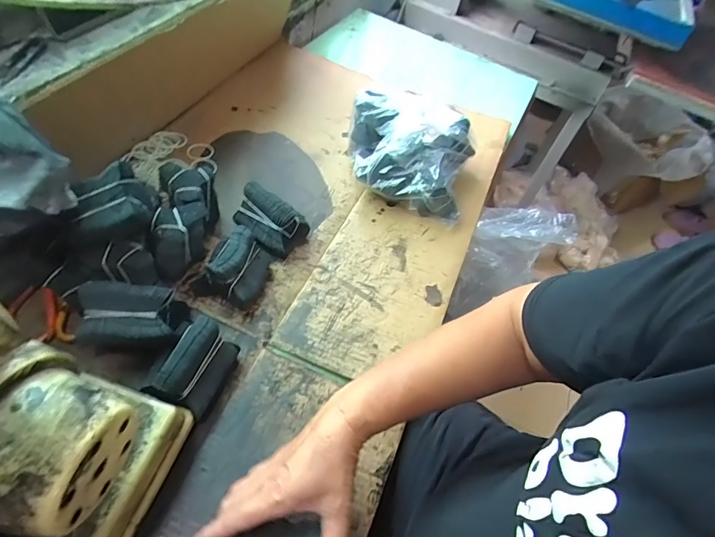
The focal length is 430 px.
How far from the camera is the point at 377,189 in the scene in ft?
2.30

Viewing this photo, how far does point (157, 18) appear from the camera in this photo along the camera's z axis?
71.1 centimetres

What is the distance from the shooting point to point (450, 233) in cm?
69.6

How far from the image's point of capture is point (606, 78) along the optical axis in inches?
47.83

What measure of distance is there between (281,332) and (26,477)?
0.31 metres

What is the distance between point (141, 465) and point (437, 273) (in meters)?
0.43

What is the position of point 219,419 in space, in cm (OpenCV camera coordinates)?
(-15.5, 17.0, 48.9)

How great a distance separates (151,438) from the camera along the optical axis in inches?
16.25

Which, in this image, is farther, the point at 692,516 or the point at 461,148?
the point at 461,148

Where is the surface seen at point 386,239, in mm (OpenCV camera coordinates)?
(45, -45, 677)

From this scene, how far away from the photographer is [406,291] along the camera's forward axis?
618 mm

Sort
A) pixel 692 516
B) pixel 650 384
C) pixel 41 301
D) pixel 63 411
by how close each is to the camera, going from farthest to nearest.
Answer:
pixel 41 301, pixel 63 411, pixel 650 384, pixel 692 516

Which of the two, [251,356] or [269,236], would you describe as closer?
[251,356]

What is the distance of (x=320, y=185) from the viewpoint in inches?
28.86

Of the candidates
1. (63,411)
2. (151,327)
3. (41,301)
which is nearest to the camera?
(63,411)

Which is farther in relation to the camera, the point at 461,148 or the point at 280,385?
the point at 461,148

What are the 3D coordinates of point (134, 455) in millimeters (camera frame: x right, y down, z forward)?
(-205, 173, 401)

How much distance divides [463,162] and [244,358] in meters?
0.49

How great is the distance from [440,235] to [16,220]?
0.54 meters

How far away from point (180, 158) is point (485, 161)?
1.776 ft

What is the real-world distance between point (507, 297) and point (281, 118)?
24.96 inches

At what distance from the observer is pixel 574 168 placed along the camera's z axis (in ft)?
5.89

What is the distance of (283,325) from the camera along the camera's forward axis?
56.6 centimetres
